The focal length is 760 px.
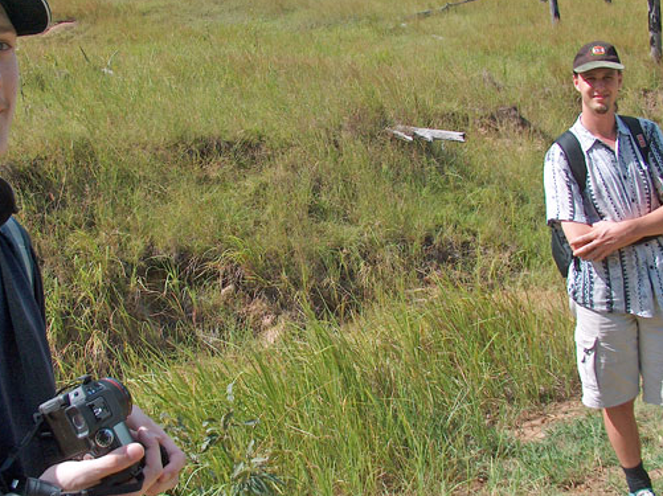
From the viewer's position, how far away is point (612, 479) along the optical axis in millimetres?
3764

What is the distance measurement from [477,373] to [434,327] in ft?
1.54

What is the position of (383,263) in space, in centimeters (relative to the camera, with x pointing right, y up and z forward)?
(50, -15, 734)

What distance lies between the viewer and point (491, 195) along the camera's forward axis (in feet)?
28.4

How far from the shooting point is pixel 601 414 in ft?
14.4

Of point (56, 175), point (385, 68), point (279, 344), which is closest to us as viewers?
point (279, 344)

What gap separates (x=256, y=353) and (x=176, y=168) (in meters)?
3.79

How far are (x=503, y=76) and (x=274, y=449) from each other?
9.42 meters

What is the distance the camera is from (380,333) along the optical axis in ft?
16.1

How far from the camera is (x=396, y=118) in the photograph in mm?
9315

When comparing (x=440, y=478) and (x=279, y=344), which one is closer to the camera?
(x=440, y=478)

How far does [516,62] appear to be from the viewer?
1313cm

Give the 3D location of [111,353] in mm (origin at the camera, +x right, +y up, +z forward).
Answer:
(-1802, -868, 6151)

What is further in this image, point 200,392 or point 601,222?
point 200,392

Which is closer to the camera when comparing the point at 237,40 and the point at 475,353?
the point at 475,353

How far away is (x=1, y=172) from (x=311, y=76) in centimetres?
460

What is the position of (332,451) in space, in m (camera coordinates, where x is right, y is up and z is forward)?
(0.01, -1.03, 3.84)

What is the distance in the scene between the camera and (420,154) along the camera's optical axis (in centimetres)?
888

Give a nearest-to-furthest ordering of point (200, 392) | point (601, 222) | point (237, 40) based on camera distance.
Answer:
point (601, 222)
point (200, 392)
point (237, 40)

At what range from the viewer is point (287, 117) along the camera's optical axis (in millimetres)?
8741

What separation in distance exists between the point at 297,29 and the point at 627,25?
7.15 metres

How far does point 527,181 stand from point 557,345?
426 centimetres

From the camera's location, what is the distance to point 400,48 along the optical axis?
13.9 metres
